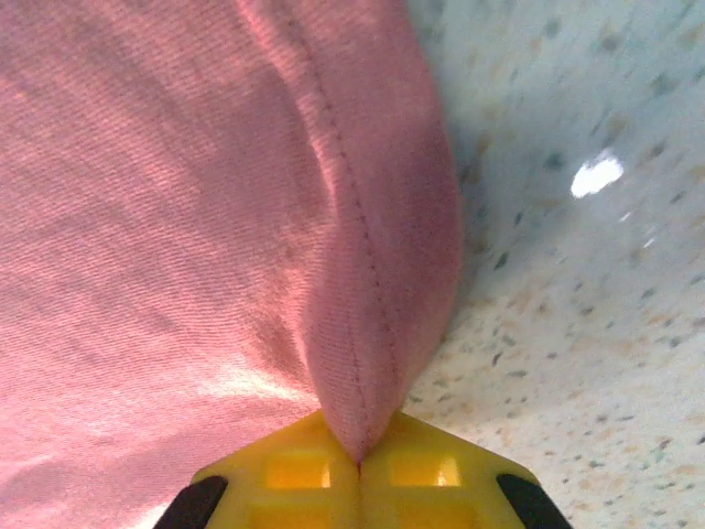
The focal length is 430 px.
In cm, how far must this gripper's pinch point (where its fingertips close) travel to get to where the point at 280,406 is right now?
1.8

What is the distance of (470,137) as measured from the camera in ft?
0.203

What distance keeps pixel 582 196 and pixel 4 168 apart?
93 mm

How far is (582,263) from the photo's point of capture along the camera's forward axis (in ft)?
0.227

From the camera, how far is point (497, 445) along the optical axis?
0.093 meters

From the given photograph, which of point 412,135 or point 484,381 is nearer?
point 412,135

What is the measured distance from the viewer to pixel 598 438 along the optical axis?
88 mm

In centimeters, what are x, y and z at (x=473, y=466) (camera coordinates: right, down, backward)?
(1.8, 3.0, -6.5)

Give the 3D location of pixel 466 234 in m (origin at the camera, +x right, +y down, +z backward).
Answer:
(0.018, -0.006, -0.070)

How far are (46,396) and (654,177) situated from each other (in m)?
0.130

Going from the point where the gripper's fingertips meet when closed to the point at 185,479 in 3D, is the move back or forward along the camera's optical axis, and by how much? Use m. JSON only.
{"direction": "forward", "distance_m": 0.024}

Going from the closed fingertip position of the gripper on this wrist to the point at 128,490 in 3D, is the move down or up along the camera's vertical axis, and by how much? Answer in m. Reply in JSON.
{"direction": "down", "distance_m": 0.030}

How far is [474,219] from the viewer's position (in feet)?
0.225

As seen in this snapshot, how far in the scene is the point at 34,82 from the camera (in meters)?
0.064

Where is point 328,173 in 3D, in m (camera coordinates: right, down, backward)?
(-0.004, -0.014, -0.064)

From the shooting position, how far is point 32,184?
2.87 inches

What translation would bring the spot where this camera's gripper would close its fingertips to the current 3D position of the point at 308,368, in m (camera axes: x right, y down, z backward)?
(-0.010, -0.016, 0.013)

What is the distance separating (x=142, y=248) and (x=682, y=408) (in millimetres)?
105

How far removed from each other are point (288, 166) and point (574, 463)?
3.39 inches

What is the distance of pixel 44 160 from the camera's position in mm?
71

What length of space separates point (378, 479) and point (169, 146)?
0.196 feet

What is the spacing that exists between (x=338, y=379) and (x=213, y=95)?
0.162 ft

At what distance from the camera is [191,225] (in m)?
0.073

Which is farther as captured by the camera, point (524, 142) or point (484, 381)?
point (484, 381)
